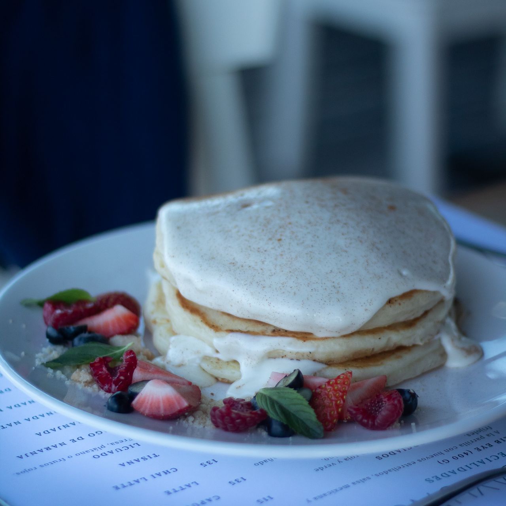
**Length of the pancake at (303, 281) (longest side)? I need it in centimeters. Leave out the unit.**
12.5

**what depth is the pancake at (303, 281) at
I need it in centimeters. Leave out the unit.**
35.8

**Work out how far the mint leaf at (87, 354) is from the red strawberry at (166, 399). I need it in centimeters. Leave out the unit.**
4.9

